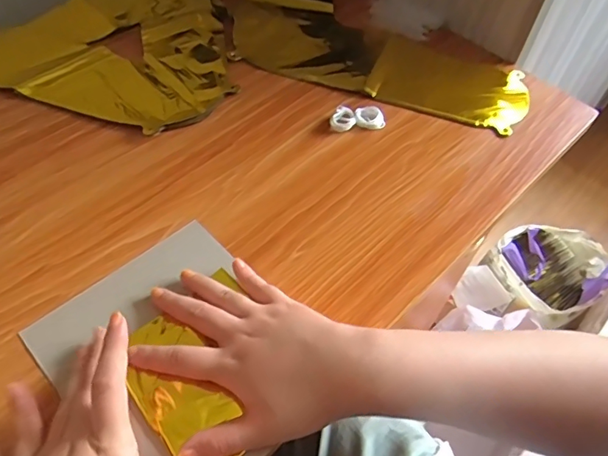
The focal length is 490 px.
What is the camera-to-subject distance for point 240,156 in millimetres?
488

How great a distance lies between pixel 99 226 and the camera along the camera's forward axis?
0.43 meters

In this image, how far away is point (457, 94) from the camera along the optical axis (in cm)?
60.6

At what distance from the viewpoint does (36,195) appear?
1.448 ft

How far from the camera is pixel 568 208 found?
4.906 feet

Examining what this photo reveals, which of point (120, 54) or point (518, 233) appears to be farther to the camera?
point (518, 233)

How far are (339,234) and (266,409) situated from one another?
7.03 inches

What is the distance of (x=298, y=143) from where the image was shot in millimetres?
505

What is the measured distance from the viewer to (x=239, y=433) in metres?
0.31

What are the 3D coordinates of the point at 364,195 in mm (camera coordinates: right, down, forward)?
(58, -32, 472)

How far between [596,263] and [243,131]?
942mm

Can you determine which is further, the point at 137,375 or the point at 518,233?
the point at 518,233

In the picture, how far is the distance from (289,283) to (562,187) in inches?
52.95

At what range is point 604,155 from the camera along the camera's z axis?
1.39 meters

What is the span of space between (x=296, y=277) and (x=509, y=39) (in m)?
0.41

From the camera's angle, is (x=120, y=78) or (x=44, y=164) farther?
(x=120, y=78)

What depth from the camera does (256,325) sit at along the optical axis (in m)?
0.35

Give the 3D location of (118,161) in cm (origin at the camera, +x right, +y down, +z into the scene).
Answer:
(-17.9, -6.4, 47.0)

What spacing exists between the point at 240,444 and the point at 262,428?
1.7 centimetres

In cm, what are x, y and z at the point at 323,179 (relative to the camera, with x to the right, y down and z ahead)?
(1.9, -4.8, 48.0)

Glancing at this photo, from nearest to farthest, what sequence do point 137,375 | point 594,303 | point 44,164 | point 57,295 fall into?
1. point 137,375
2. point 57,295
3. point 44,164
4. point 594,303

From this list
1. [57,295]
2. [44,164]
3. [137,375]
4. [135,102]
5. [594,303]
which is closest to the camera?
[137,375]

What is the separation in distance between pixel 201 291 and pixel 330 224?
13.4cm
